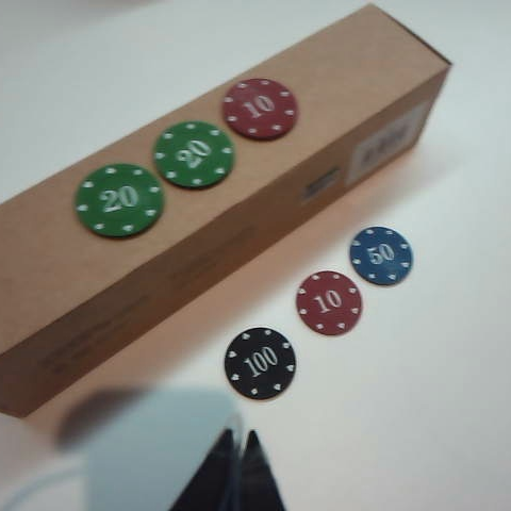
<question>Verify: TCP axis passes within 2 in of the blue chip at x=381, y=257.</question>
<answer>no</answer>
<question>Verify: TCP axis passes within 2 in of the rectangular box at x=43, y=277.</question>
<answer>no</answer>
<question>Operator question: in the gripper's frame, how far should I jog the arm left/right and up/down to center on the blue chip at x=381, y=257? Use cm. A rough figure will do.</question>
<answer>right: 7, down: 6</answer>
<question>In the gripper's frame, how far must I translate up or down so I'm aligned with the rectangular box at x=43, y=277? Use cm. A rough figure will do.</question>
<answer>down: 3</answer>
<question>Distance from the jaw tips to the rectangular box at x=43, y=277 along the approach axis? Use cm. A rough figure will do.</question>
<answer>11</answer>
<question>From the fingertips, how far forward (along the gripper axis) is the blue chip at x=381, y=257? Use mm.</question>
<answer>191</answer>
